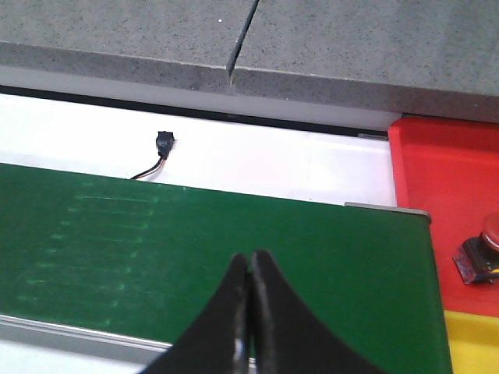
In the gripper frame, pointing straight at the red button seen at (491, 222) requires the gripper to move down.
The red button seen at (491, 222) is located 312 mm from the end effector's fingertips.
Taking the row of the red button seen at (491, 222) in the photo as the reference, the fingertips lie below it.
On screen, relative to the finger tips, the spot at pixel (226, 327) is lower.
